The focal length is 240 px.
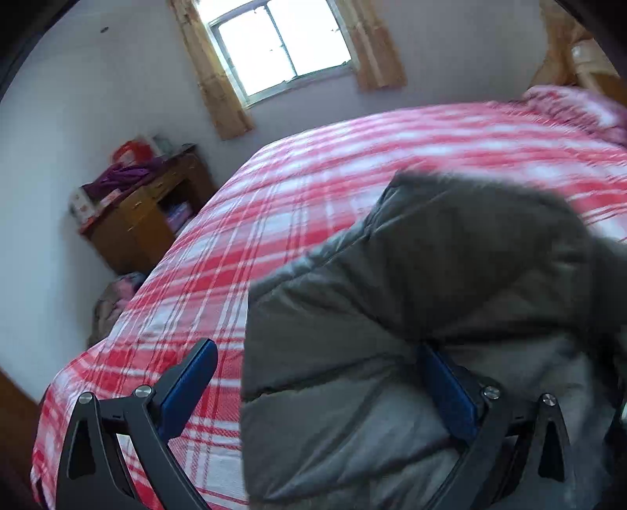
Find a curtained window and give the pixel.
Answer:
(282, 42)

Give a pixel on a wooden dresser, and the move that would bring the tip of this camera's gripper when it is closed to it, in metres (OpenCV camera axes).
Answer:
[144,219], offset (-1.116, -0.369, 1.143)

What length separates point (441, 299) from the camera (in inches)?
3.72

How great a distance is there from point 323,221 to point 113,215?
148.2cm

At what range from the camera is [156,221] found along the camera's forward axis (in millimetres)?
1365

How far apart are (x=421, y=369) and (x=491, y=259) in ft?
0.184

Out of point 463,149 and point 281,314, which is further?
point 463,149

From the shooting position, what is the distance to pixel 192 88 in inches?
58.65

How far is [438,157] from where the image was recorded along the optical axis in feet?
1.283

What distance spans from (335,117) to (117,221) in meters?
1.785

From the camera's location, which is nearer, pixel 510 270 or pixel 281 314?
pixel 510 270

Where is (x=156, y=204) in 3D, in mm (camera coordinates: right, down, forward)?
(-1104, -454, 1372)

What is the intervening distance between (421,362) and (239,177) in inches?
32.56

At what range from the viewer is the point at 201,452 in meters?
0.138

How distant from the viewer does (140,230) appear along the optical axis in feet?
4.070

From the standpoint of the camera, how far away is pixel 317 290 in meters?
0.116

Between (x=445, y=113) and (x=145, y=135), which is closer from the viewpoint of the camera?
(x=445, y=113)

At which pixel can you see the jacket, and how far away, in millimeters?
(431, 294), 96 millimeters

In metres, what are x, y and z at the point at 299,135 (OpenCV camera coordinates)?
(-0.078, -0.664, 1.066)

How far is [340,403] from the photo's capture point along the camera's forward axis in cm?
9.0
